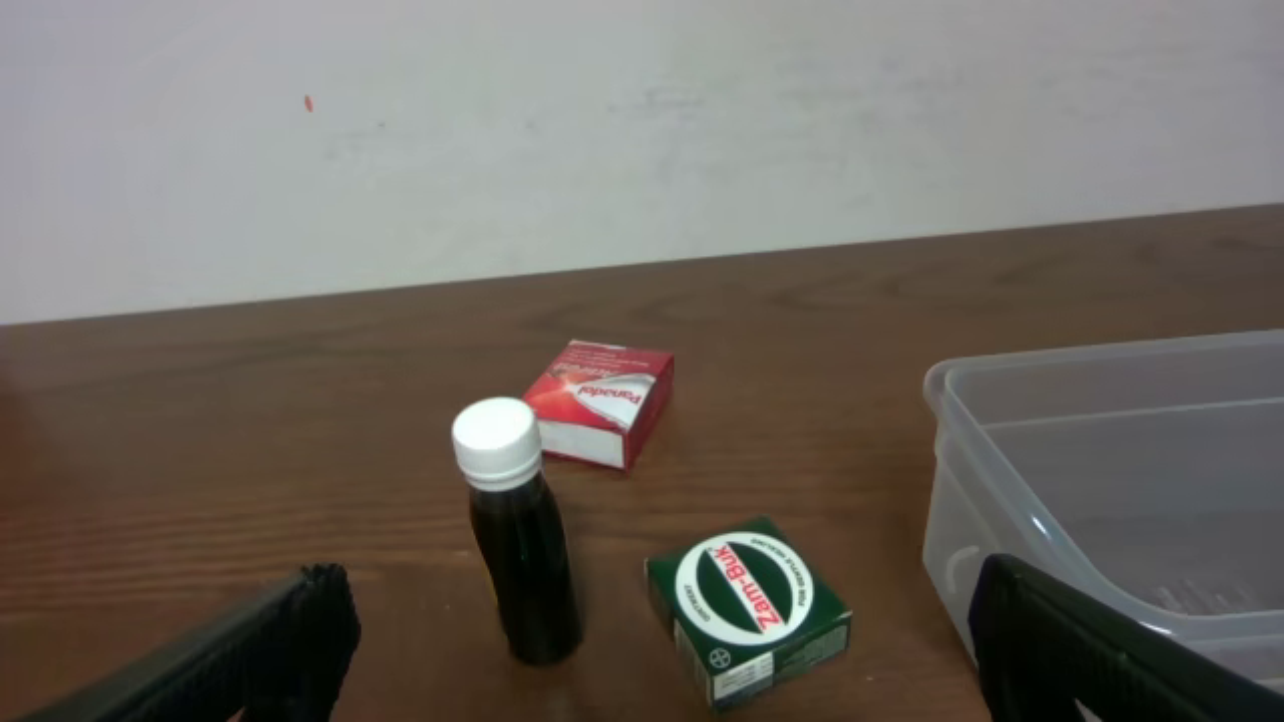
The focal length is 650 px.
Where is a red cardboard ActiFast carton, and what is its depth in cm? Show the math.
Location: (598, 394)
Edge pixels: (532, 386), (658, 413)
Span in the image = √((658 − 532)² + (413 − 386)²) = 129 px
Actual span ≈ 7.6 cm
Distance = focal length × actual span ÷ span in the image = 650 × 7.6 ÷ 129 = 38.3 cm
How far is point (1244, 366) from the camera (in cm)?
25.9
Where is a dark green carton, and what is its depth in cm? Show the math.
Location: (755, 618)
Edge pixels: (716, 537), (786, 677)
Span in the image = √((786 − 716)² + (677 − 537)²) = 157 px
Actual span ≈ 6.1 cm
Distance = focal length × actual span ÷ span in the image = 650 × 6.1 ÷ 157 = 25.3 cm
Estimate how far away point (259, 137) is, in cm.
53.2
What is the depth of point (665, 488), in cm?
35.4
